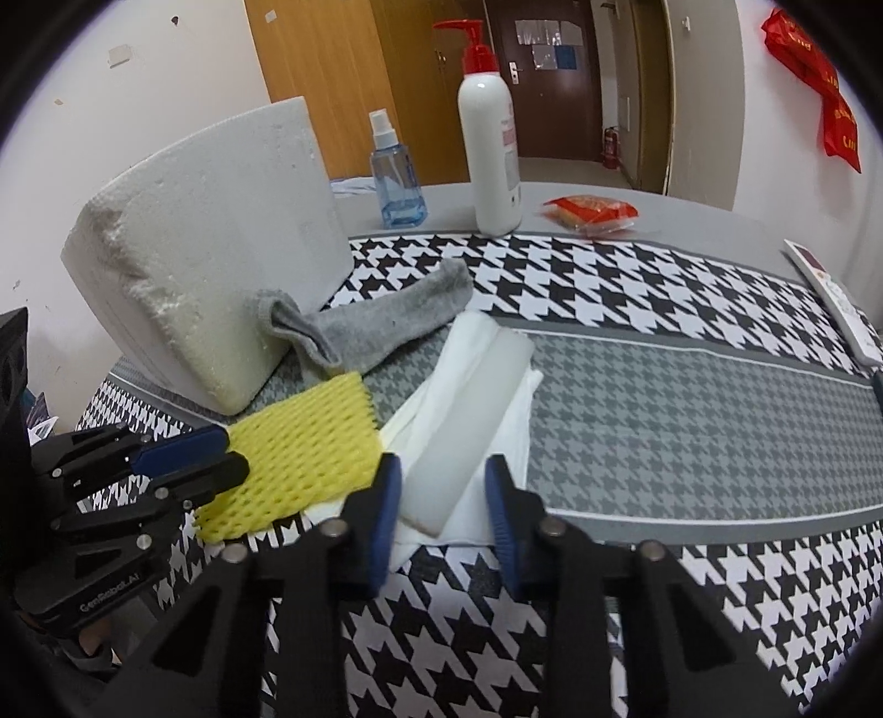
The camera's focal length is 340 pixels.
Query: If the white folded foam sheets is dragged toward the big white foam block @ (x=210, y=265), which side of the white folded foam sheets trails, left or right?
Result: right
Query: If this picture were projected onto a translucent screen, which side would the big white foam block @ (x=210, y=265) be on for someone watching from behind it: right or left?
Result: right
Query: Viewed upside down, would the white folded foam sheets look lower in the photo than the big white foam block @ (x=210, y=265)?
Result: no
